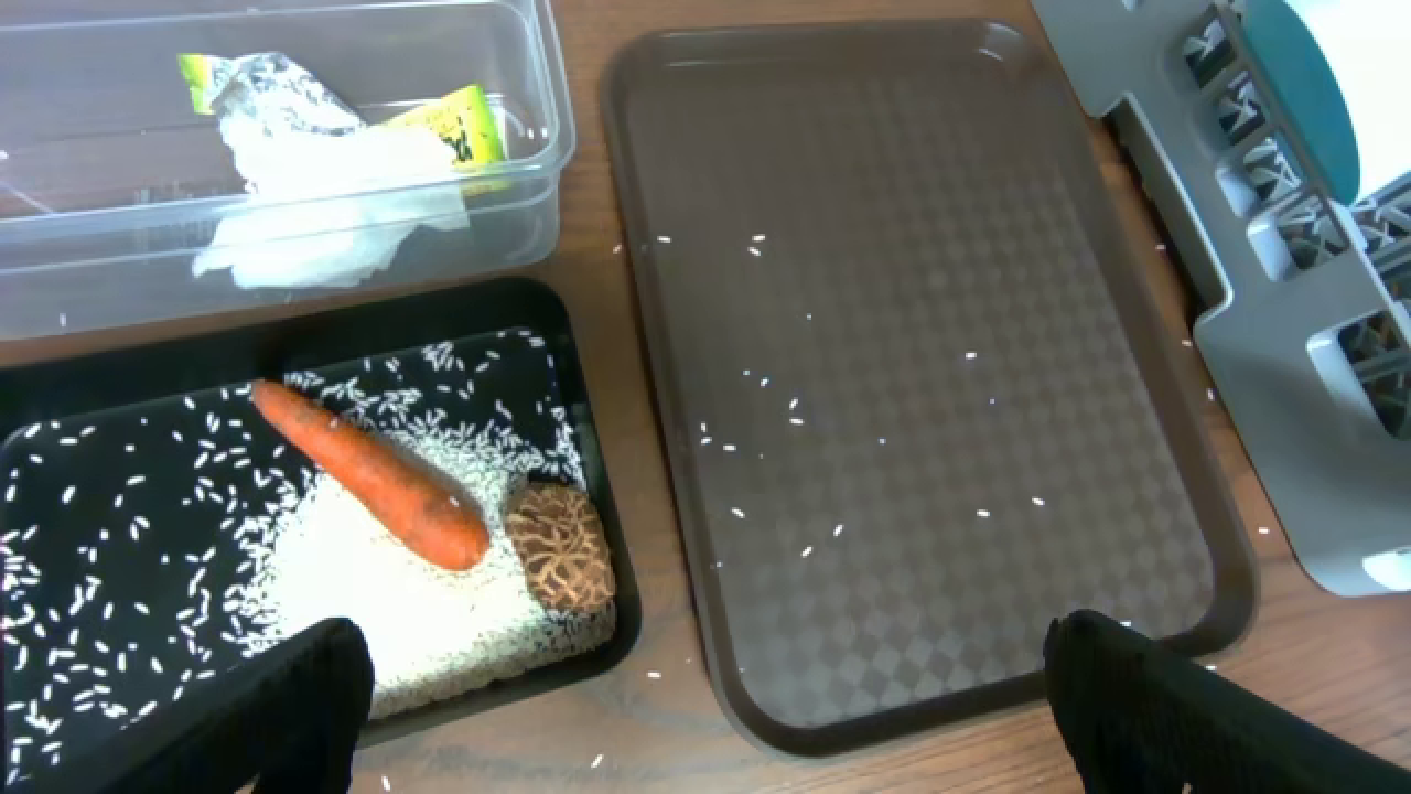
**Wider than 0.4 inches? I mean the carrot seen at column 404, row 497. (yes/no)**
Yes

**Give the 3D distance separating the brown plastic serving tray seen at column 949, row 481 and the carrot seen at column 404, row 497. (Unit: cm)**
26.9

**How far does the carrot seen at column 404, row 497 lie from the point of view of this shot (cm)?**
31.0

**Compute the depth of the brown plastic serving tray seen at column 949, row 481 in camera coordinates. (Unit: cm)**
38.0

